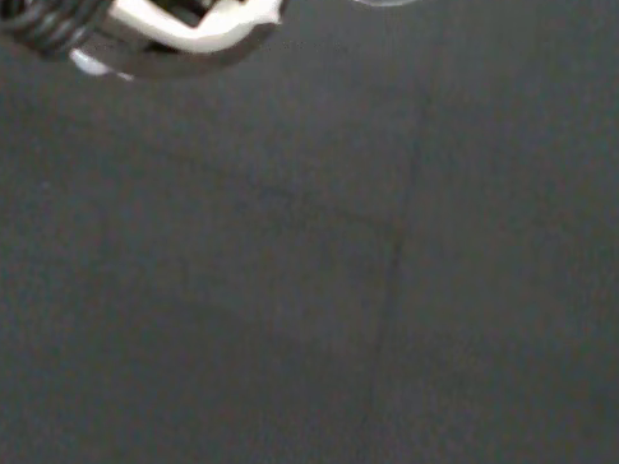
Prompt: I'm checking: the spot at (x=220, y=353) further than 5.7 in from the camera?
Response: yes

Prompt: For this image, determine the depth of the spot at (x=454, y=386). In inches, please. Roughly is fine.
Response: Maybe 13 in.

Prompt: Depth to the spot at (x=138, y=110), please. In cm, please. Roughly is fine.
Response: 34 cm from the camera.

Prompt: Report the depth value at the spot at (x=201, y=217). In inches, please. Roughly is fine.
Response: Maybe 13 in.

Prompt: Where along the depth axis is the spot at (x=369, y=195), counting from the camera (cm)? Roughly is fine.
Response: The depth is 36 cm.

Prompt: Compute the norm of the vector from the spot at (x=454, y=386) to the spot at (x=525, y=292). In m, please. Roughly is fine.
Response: Around 0.06 m, point to point.

